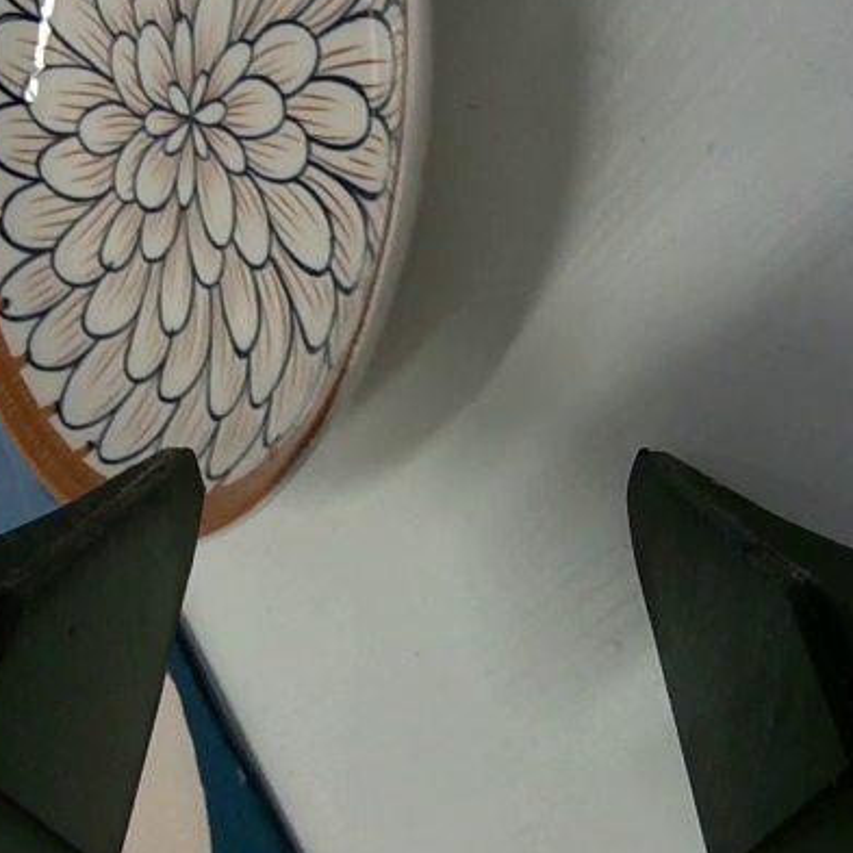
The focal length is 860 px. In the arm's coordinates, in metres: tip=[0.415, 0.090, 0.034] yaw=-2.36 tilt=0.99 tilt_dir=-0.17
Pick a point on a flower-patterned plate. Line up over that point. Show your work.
Flower-patterned plate: pixel (168, 139)
Spot straight below the gripper: (509, 443)
Offset right in the picture ≈ -0.106 m
Offset up in the picture ≈ 0.068 m
Picture right, in the arm's axes = (cos(yaw), sin(yaw)) = (cos(-2.36), sin(-2.36)) = (-0.710, -0.704)
Picture up, in the arm's axes = (-sin(yaw), cos(yaw)) = (0.704, -0.710)
Move = offset right × picture right + offset up × picture up = -0.106 × (-0.710, -0.704) + 0.068 × (0.704, -0.710) = (0.123, 0.026) m
Goal = tip + move = (0.415, 0.090) + (0.123, 0.026) = (0.538, 0.116) m
Distance to move = √(0.123² + 0.026²) = 0.126 m
Lined up already (within 0.02 m)? 0.126 ≥ 0.02, so no
